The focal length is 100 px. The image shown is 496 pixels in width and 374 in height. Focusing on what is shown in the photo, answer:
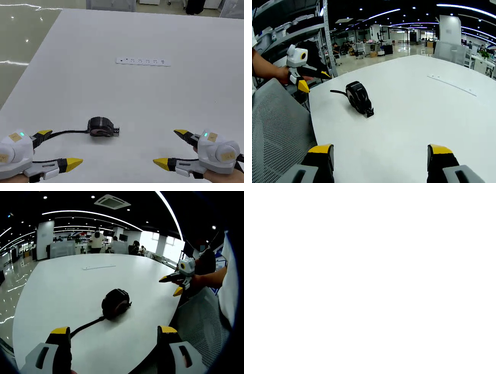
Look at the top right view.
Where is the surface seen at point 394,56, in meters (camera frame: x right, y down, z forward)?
(0.964, -1.669, 4.523)

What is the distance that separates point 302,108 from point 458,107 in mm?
578

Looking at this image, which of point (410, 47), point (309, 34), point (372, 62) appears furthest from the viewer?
point (410, 47)

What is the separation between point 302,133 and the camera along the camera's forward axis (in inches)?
8.86

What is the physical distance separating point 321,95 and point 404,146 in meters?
0.430

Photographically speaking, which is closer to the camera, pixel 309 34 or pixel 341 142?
pixel 341 142

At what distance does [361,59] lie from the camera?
467.1 centimetres

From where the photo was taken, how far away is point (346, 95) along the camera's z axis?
417 mm

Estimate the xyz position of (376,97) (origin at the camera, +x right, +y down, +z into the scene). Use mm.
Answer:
(10, 24, 375)

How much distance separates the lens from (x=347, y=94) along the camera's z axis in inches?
12.92

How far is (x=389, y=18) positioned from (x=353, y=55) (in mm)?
3512

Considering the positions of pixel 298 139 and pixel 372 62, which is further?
pixel 372 62

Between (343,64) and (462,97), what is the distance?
443.3 centimetres

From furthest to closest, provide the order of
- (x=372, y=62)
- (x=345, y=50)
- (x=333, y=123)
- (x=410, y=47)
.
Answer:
1. (x=345, y=50)
2. (x=410, y=47)
3. (x=372, y=62)
4. (x=333, y=123)

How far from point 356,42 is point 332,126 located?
6.387 m

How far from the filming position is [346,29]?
5.638 m

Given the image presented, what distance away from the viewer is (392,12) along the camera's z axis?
4.461 metres

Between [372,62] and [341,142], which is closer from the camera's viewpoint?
[341,142]

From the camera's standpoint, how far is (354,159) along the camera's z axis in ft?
0.582

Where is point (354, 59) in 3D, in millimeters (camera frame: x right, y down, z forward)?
(-982, -1665, 4900)

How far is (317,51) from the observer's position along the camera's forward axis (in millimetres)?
937

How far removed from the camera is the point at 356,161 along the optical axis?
0.172 metres

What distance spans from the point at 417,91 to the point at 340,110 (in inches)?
11.82
